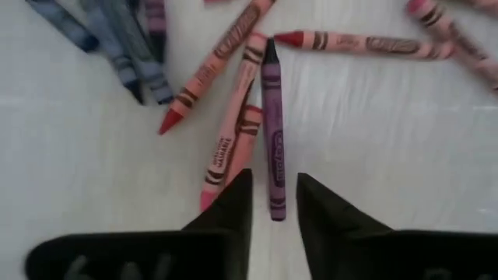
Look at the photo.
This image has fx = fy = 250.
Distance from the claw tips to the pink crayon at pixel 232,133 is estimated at 3 cm.
